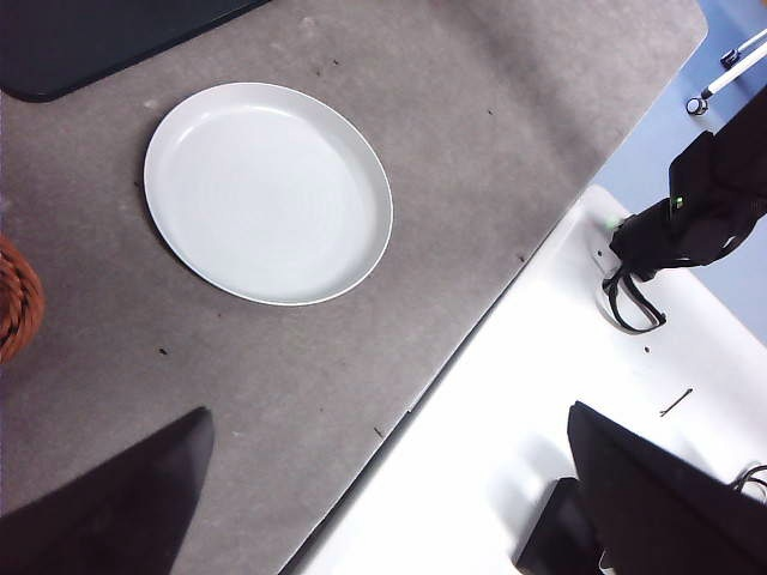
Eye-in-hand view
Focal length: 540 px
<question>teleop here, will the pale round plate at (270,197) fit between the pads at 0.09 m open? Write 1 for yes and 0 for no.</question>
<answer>0</answer>
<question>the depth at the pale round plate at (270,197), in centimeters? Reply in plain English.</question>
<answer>The pale round plate at (270,197) lies at roughly 42.3 cm from the camera.</answer>
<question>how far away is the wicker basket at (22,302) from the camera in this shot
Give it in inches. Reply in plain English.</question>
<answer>The camera is separated from the wicker basket at (22,302) by 11.0 in.</answer>
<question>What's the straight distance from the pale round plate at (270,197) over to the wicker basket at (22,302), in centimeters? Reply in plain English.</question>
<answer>distance from the pale round plate at (270,197) to the wicker basket at (22,302) is roughly 18.9 cm</answer>
